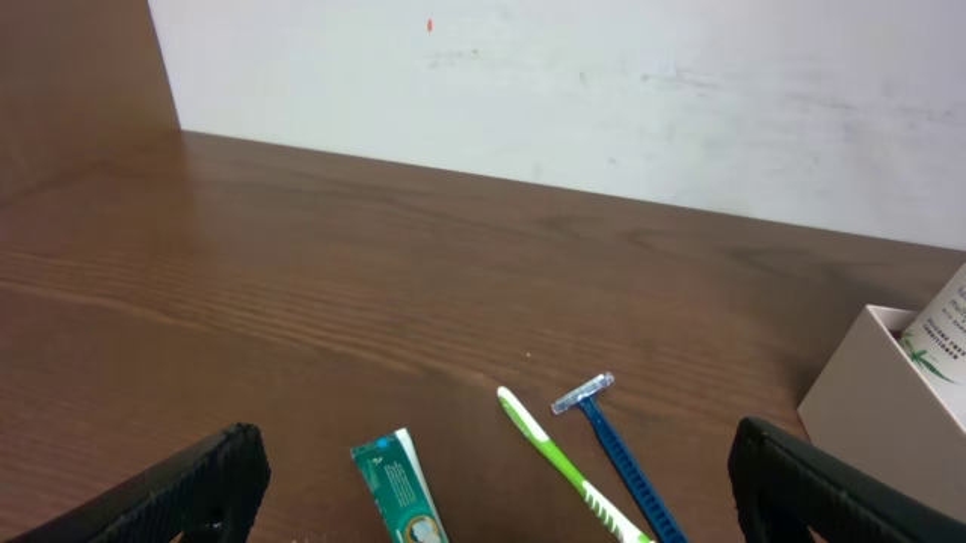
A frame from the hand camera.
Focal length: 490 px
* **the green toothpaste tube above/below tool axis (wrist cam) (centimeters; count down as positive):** 13
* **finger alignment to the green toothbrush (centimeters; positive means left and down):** -6, 15
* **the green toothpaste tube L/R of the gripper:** left
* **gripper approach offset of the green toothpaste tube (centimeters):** 12
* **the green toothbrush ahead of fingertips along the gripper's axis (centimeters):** 9
